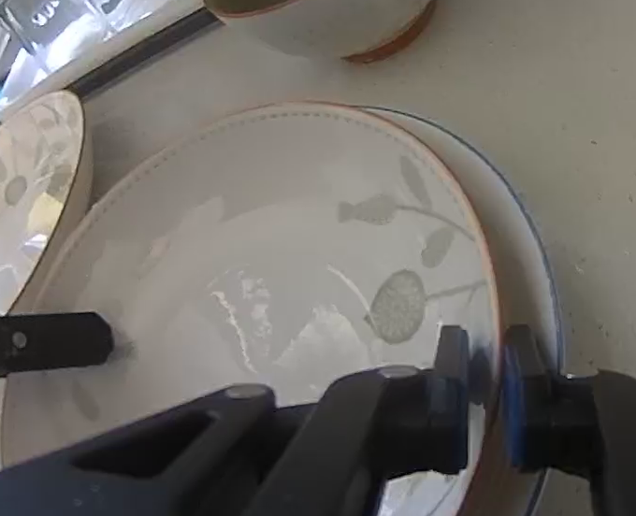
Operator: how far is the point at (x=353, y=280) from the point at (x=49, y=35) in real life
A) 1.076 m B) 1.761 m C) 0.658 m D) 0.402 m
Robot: D) 0.402 m
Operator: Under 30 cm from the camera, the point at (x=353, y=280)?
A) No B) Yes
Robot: B) Yes
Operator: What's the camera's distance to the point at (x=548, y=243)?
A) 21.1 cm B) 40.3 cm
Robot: A) 21.1 cm
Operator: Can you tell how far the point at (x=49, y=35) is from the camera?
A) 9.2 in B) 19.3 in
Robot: B) 19.3 in
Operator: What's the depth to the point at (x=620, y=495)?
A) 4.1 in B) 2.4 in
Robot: B) 2.4 in
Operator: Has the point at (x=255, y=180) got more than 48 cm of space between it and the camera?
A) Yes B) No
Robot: B) No
